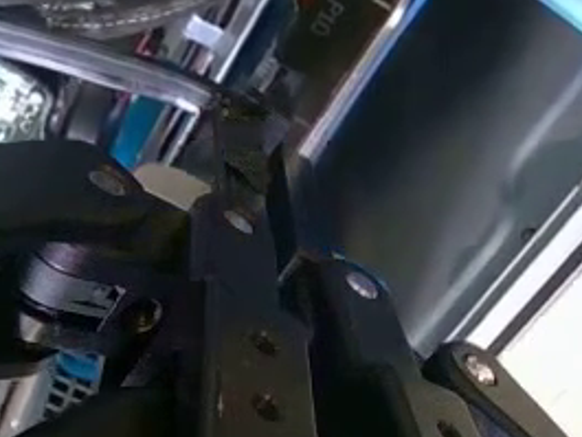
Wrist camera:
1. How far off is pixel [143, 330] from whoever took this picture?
From where the picture was taken, pixel [143, 330] is about 4.4 inches away.
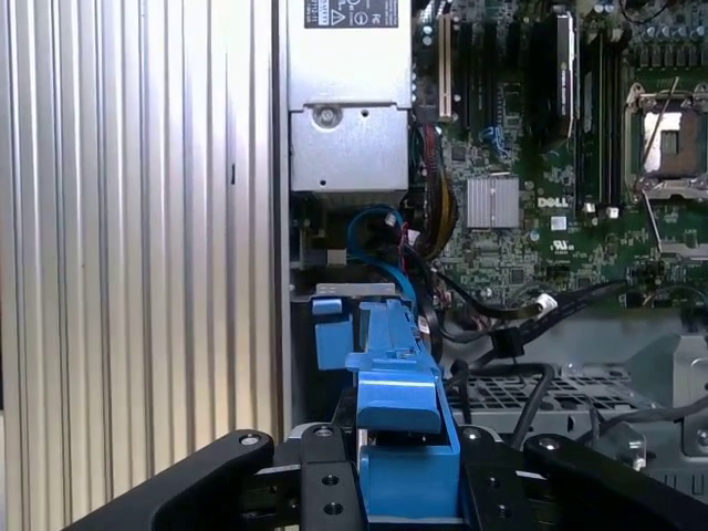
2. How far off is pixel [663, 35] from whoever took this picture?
From where the picture was taken, pixel [663, 35] is about 14.3 inches away.
